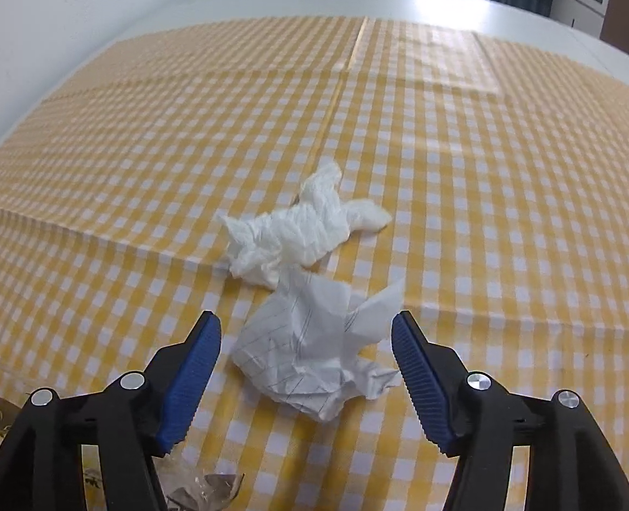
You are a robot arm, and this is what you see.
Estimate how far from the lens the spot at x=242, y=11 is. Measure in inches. 22 inches.
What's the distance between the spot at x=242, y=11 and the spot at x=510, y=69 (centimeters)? 55 centimeters.
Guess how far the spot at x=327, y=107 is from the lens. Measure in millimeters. 314 millimeters.
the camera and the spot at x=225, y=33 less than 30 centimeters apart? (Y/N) N.
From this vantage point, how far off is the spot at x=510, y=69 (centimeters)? 36 centimeters.
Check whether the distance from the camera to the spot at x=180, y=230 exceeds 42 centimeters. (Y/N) N.
